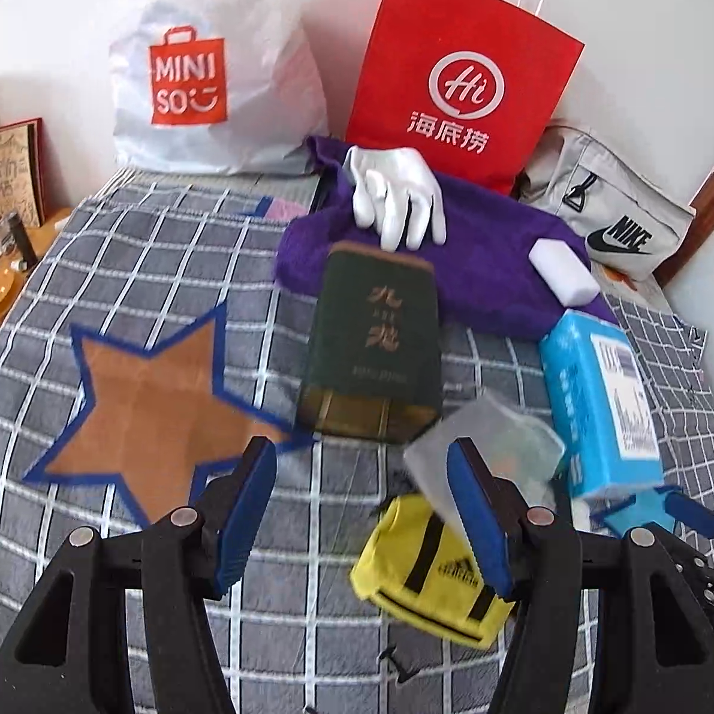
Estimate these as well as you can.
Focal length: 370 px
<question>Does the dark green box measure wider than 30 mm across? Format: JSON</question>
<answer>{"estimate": true}</answer>
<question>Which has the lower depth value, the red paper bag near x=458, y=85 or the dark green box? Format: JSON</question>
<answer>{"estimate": "dark green box"}</answer>
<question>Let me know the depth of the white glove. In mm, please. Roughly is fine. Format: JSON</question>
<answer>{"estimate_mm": 333}</answer>
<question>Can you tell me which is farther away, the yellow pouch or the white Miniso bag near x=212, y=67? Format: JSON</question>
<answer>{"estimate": "white Miniso bag"}</answer>
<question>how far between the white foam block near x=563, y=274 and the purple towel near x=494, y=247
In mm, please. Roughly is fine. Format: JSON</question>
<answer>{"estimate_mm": 86}</answer>
